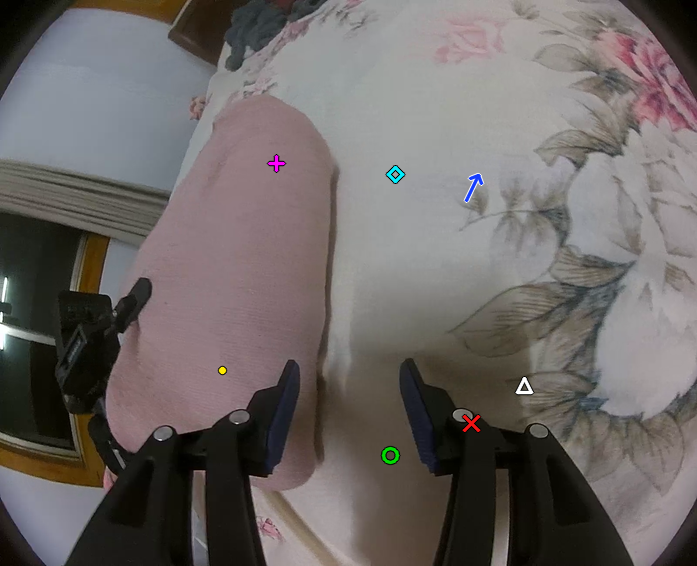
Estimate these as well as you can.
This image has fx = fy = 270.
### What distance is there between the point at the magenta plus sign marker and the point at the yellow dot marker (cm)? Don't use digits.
Fifteen centimetres

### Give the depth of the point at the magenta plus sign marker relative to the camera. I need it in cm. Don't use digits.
Seventeen centimetres

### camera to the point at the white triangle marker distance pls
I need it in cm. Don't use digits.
Nine centimetres

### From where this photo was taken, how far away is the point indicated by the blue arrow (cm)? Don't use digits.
Eleven centimetres

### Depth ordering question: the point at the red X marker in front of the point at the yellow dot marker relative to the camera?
Yes

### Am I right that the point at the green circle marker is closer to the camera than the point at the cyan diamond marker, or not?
Yes

